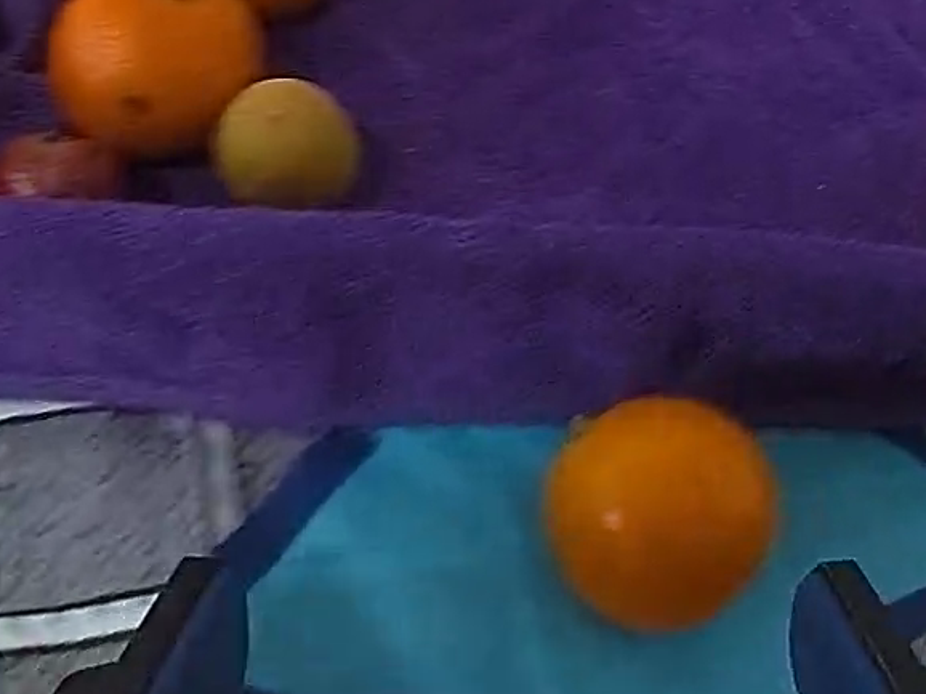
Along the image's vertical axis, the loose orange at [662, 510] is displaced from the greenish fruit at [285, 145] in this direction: down.
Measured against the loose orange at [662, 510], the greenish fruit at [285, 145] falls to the left in the image.
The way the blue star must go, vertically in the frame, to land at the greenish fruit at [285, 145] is up.
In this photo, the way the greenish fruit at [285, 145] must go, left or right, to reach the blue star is right.
